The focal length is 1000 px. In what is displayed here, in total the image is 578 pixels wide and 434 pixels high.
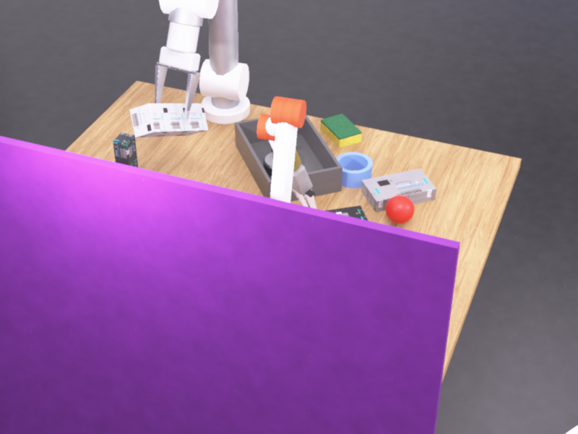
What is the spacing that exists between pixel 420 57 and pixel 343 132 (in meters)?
2.126

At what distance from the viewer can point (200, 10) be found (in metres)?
2.362

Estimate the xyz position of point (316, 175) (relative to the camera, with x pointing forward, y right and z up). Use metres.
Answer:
(2.562, 0.069, 0.106)

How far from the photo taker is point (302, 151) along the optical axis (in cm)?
276.5

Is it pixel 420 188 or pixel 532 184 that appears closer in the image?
pixel 420 188

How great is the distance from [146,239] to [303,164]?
75.1 centimetres

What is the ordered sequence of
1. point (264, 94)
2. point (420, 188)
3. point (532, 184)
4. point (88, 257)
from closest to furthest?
point (88, 257), point (420, 188), point (532, 184), point (264, 94)

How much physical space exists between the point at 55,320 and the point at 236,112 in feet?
2.802

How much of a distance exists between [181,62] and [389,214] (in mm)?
629

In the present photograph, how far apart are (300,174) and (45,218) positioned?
0.561m

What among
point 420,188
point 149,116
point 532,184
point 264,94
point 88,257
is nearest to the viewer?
point 88,257

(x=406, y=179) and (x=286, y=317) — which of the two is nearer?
(x=286, y=317)

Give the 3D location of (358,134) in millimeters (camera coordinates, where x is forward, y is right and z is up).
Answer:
(2789, 194, 228)

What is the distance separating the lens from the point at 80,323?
7.587 ft

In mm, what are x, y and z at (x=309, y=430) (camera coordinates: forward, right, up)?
(2228, 46, -473)

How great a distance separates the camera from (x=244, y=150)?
2.702 metres

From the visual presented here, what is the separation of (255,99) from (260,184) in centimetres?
192.4

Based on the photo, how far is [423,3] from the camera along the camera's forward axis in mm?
5265

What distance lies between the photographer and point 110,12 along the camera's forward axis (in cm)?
517.8

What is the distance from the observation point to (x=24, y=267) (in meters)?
2.270

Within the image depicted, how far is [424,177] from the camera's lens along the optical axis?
8.555ft

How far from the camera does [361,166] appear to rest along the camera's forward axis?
2.685m
